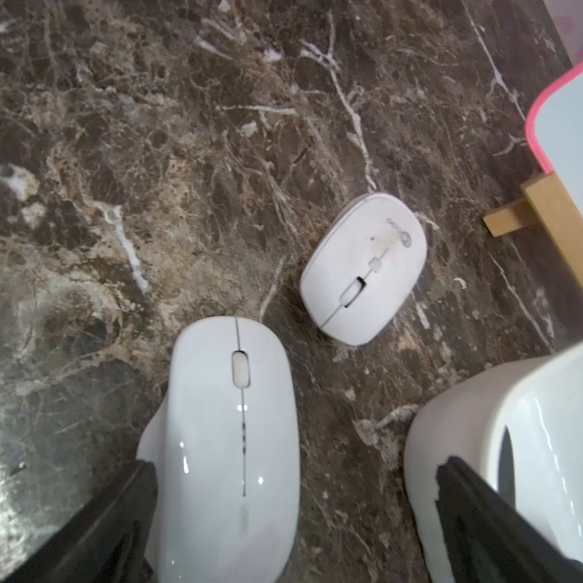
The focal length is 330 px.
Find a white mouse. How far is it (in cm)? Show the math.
Location: (362, 272)
Opposite edges: (323, 331), (406, 206)
Apparent size = √((406 - 323)² + (331 - 206)²) = 150 px
Actual size ≈ 9.0 cm
Distance = focal length × actual size / apparent size = 330 × 9.0 / 150 = 19.8 cm
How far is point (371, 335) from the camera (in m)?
0.188
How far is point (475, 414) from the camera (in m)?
0.159
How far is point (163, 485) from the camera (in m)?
0.119
